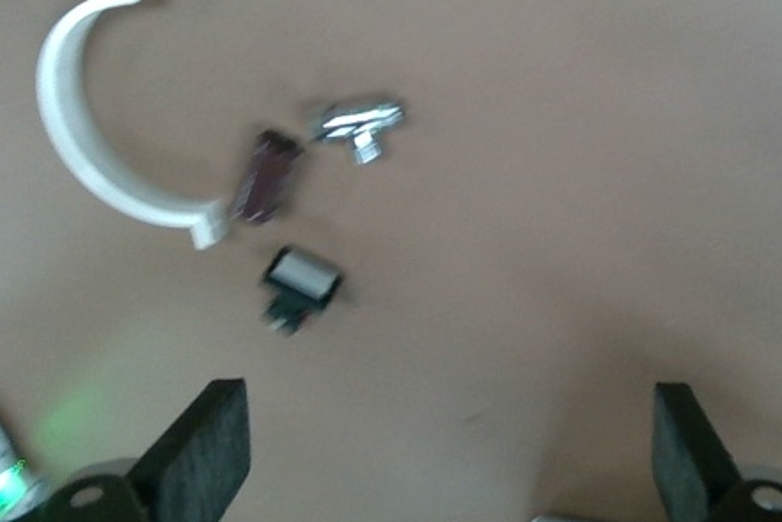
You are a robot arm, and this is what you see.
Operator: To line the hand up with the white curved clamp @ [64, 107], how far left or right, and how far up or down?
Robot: left by 279 mm, up by 72 mm
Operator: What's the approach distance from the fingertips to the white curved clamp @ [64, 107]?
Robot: 302 mm
